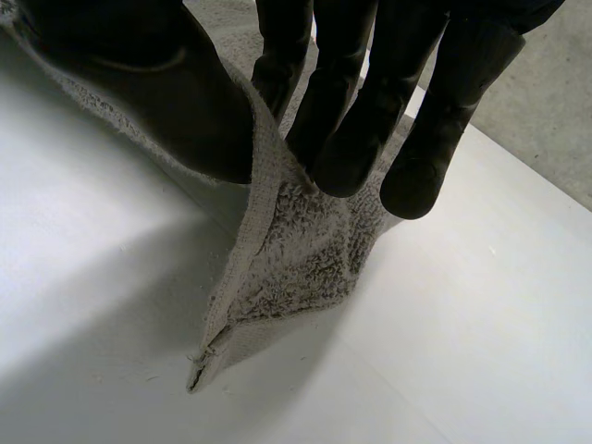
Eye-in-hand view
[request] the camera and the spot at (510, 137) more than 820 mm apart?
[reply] No.
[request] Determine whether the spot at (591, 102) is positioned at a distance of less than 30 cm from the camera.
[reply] No.
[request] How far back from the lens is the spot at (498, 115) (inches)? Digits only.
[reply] 22.2
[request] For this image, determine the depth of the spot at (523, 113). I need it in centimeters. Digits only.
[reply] 54.7
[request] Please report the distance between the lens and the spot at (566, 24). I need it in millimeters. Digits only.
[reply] 485
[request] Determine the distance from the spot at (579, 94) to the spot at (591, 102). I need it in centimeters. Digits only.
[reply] 1.8
